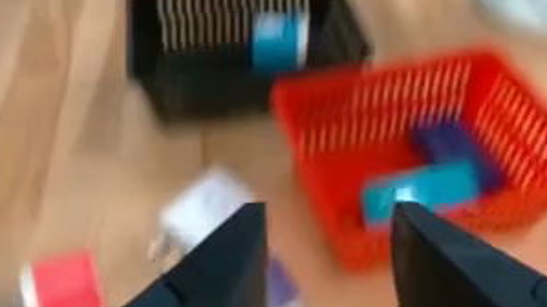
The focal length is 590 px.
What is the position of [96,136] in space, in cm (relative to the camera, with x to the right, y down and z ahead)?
(-11.8, -1.2, 40.0)

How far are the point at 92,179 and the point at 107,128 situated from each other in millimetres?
45

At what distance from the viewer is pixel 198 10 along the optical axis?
44.1cm

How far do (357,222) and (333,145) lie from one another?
5.9 centimetres

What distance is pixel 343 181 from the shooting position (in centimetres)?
37.1

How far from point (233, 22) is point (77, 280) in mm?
232

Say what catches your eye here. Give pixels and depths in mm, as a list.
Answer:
- red bin (434, 147): 369 mm
- black bin (246, 35): 454 mm

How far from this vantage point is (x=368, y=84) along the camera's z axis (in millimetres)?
363

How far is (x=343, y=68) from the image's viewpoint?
0.404 metres

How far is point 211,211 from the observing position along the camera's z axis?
0.331 metres

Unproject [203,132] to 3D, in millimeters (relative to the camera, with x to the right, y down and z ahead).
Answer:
(-46, -14, 401)

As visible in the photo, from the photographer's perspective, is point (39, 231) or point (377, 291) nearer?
point (377, 291)

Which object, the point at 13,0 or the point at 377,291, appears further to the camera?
the point at 13,0

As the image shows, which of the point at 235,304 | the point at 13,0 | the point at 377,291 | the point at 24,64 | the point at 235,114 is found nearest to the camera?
the point at 235,304

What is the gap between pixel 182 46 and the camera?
448mm

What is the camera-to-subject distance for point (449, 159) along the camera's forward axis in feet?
1.182

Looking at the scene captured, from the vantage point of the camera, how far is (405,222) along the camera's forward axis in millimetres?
97

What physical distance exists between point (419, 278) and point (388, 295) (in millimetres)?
242
